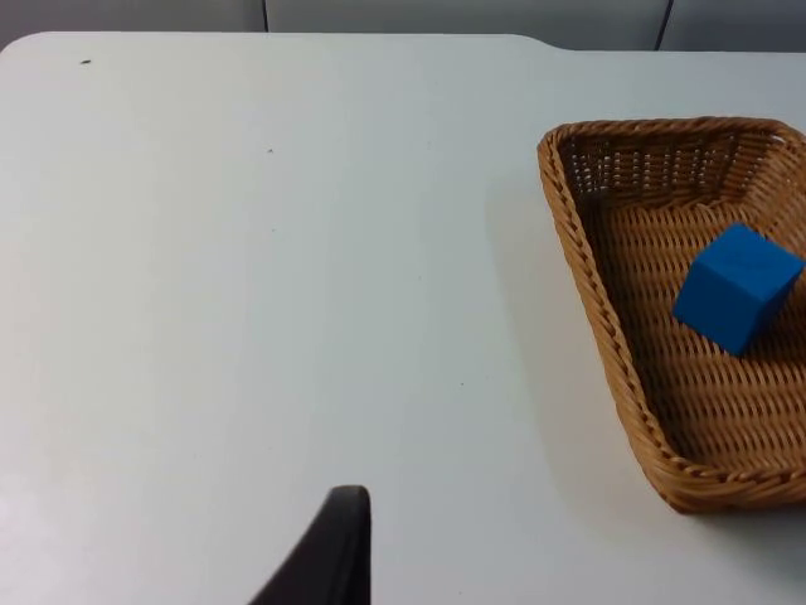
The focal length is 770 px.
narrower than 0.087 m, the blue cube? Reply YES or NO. YES.
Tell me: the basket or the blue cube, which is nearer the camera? blue cube
